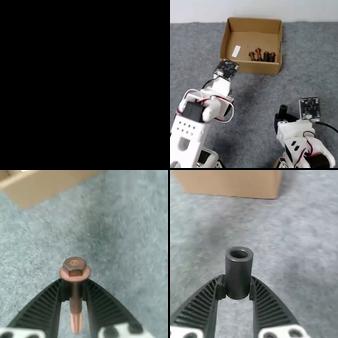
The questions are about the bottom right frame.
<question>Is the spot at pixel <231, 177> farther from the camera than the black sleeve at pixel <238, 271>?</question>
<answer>Yes</answer>
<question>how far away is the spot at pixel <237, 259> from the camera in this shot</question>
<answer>About 10.8 cm</answer>
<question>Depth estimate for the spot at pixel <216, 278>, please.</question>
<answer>About 12.4 cm</answer>
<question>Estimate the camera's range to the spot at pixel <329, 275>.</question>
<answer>About 22.2 cm</answer>
